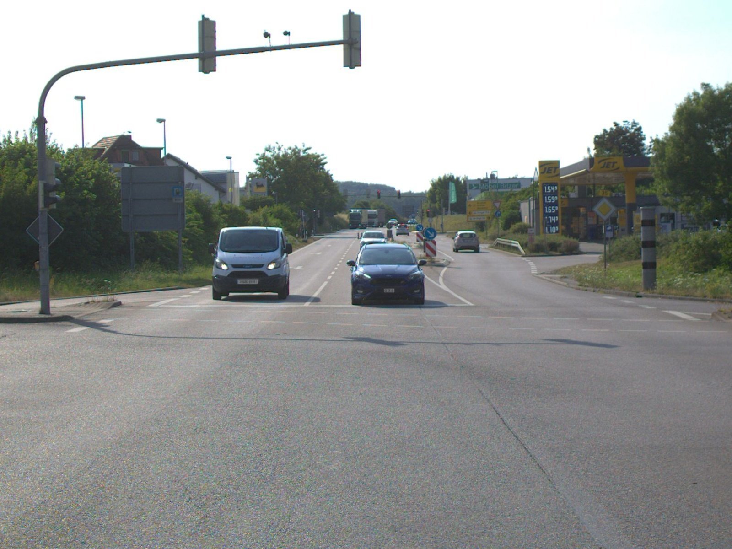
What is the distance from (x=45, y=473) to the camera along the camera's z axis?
34.6 feet

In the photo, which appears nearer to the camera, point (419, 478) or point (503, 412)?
point (419, 478)

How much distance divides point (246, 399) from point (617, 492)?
6466 millimetres

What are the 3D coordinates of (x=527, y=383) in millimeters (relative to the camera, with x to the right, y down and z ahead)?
(1811, 1220, 17614)

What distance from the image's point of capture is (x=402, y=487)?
10.1 metres

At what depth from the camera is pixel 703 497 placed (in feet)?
31.6

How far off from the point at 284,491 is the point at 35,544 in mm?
2132

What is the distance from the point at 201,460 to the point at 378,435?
2051 mm

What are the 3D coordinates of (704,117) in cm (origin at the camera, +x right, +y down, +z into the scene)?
(1548, -714, 7154)

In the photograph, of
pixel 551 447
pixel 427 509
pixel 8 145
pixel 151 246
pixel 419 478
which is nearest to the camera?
pixel 427 509

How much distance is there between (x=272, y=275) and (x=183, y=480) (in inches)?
1222

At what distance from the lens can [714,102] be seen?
72.5 metres

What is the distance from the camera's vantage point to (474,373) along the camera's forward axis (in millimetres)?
18969

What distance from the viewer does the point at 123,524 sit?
28.4ft

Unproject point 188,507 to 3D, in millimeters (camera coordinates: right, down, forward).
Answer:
(-1047, 1366, 9275)

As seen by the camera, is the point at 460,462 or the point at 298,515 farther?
the point at 460,462

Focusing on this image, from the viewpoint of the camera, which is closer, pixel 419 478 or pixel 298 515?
pixel 298 515

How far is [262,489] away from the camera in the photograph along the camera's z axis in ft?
32.6

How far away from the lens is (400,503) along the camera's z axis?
9.46 meters

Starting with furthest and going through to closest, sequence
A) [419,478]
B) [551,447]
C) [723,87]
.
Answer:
[723,87]
[551,447]
[419,478]

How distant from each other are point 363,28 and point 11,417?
68.2 ft

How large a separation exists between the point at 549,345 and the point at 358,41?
11.4m

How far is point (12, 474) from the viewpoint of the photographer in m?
10.6
